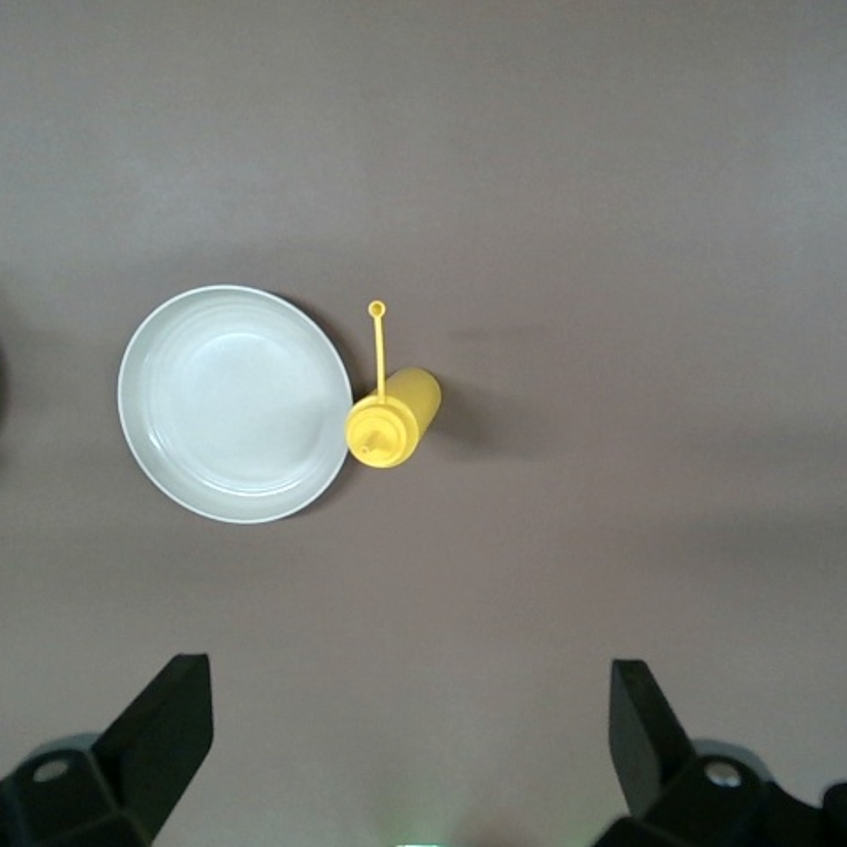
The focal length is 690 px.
Question: how much further forward from fingertips to the yellow squeeze bottle near (389, 422)
Answer: approximately 0.261 meters

Question: what correction lines the end effector up with the yellow squeeze bottle near (389, 422)? horizontal and vertical
Answer: left by 0.031 meters and up by 0.032 meters

